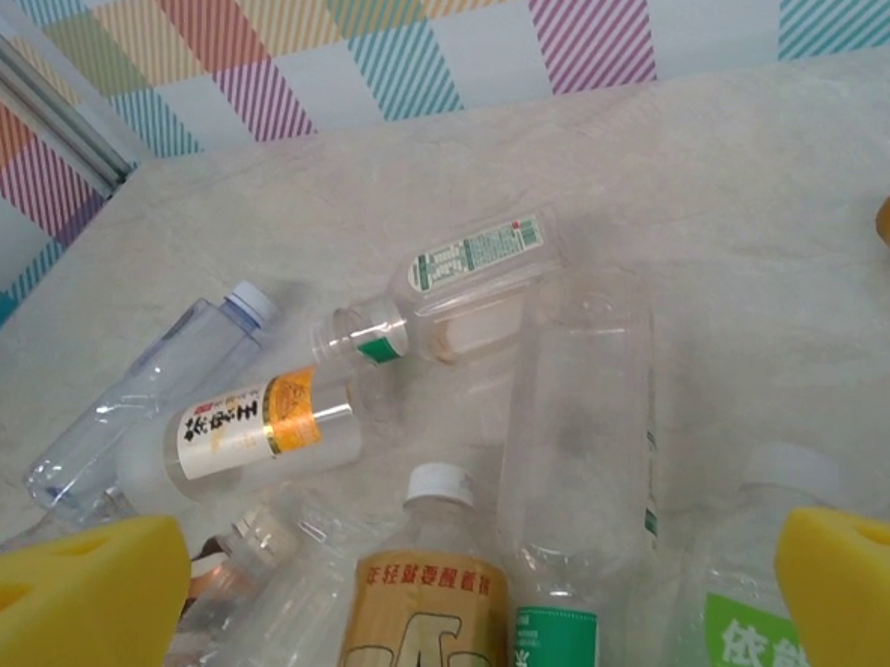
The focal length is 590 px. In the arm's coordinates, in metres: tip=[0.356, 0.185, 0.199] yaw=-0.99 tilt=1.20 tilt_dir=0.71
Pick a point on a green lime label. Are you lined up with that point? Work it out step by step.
Green lime label: pixel (556, 648)
Spot straight below the gripper: below the image
Error right in the image: about -0.020 m
Error up in the image: about 0.015 m
Image right, in the arm's axes = (cos(yaw), sin(yaw)) = (cos(-0.99), sin(-0.99)) = (0.549, -0.836)
Image up, in the arm's axes = (-sin(yaw), cos(yaw)) = (0.836, 0.549)
Move = error right * image right + error up * image up = -0.020 * (0.549, -0.836) + 0.015 * (0.836, 0.549) = (0.002, 0.025) m
Target = tip + move = (0.356, 0.185) + (0.002, 0.025) = (0.358, 0.210) m
Distance to move = sqrt(0.002^2 + 0.025^2) = 0.025 m
Lined up (within 0.02 m)? 0.025 >= 0.02, so no
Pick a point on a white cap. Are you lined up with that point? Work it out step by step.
White cap: pixel (432, 479)
Spot straight below the gripper: below the image
Error right in the image: about -0.069 m
Error up in the image: about 0.087 m
Image right, in the arm's axes = (cos(yaw), sin(yaw)) = (cos(-0.99), sin(-0.99)) = (0.549, -0.836)
Image up, in the arm's axes = (-sin(yaw), cos(yaw)) = (0.836, 0.549)
Move = error right * image right + error up * image up = -0.069 * (0.549, -0.836) + 0.087 * (0.836, 0.549) = (0.035, 0.105) m
Target = tip + move = (0.356, 0.185) + (0.035, 0.105) = (0.391, 0.290) m
Distance to move = sqrt(0.035^2 + 0.105^2) = 0.111 m
Lined up (within 0.02 m)? 0.111 >= 0.02, so no
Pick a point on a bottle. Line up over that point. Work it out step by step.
Bottle: pixel (428, 612)
Spot straight below the gripper: below the image
Error right in the image: about -0.063 m
Error up in the image: about 0.027 m
Image right, in the arm's axes = (cos(yaw), sin(yaw)) = (cos(-0.99), sin(-0.99)) = (0.549, -0.836)
Image up, in the arm's axes = (-sin(yaw), cos(yaw)) = (0.836, 0.549)
Move = error right * image right + error up * image up = -0.063 * (0.549, -0.836) + 0.027 * (0.836, 0.549) = (-0.012, 0.067) m
Target = tip + move = (0.356, 0.185) + (-0.012, 0.067) = (0.344, 0.252) m
Distance to move = sqrt((-0.012)^2 + 0.067^2) = 0.068 m
Lined up before moving (within 0.02 m)? 0.068 >= 0.02, so no
